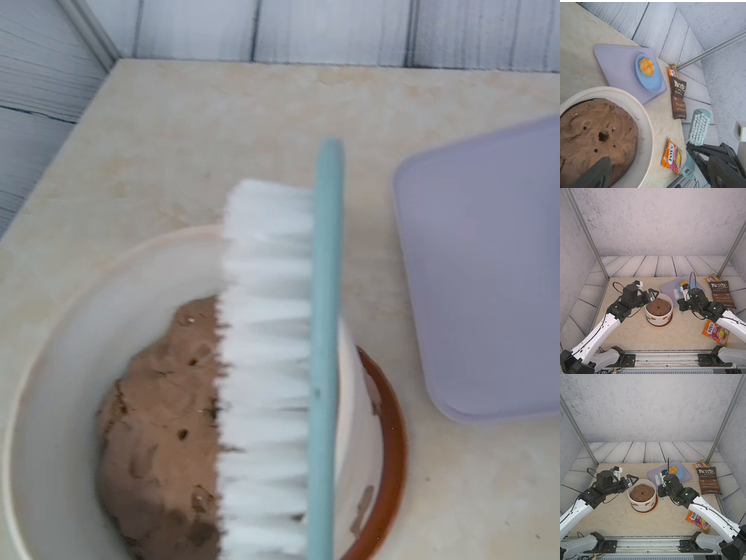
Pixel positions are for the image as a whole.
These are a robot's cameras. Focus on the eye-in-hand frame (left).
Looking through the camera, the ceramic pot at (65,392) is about 26.6 centimeters away.
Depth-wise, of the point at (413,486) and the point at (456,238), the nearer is the point at (413,486).
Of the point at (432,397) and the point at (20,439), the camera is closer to the point at (20,439).
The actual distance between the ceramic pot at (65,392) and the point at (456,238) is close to 33.1 centimeters.
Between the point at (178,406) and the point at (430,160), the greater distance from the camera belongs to the point at (430,160).
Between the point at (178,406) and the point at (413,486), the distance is 18.4 centimeters.
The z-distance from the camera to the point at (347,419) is 17.0 centimeters.
